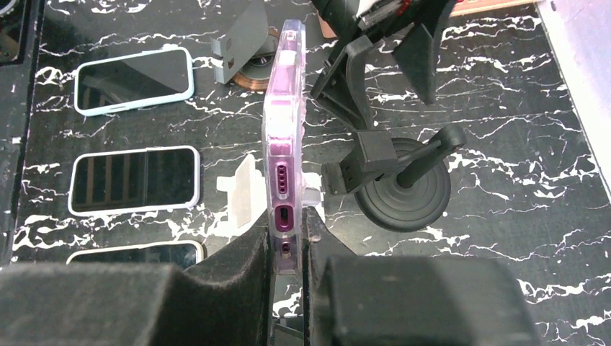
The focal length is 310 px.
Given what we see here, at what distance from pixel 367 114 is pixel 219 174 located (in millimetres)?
191

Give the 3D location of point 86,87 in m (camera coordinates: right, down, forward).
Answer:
(-0.288, -0.116, 0.405)

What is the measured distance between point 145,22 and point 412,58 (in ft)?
1.220

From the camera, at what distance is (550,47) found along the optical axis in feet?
1.381

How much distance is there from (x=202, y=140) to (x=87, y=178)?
0.143m

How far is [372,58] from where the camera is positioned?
421 mm

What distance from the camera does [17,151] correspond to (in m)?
0.396

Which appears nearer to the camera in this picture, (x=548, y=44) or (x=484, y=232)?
(x=484, y=232)

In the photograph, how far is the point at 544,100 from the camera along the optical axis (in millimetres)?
400

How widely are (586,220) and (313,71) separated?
1.222 feet

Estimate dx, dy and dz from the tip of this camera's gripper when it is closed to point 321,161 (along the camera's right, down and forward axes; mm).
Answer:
(27, -36, 234)

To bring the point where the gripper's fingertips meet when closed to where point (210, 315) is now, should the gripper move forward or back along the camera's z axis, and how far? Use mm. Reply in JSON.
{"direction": "back", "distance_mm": 99}

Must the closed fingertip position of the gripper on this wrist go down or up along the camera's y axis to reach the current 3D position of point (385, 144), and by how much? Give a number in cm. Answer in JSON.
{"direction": "up", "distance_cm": 3.8}

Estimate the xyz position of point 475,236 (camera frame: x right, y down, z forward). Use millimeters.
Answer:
(195, 69, 356)

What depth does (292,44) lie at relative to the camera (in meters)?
0.134

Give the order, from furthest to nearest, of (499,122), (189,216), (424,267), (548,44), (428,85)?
(548,44) > (499,122) > (189,216) > (428,85) > (424,267)

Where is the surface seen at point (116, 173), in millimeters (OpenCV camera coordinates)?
(-230, -4, 375)

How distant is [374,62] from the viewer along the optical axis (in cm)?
41.9

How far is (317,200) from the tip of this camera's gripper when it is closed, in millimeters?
193

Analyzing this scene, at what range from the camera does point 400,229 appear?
35.7cm

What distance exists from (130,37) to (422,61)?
0.395m

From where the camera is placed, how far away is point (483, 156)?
0.381 meters

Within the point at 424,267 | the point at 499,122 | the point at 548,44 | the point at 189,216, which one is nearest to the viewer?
the point at 424,267

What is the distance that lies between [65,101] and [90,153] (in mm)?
95

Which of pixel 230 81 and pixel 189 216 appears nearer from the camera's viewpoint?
pixel 189 216

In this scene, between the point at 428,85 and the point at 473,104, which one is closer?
the point at 428,85

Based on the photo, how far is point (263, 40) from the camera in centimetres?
34.4
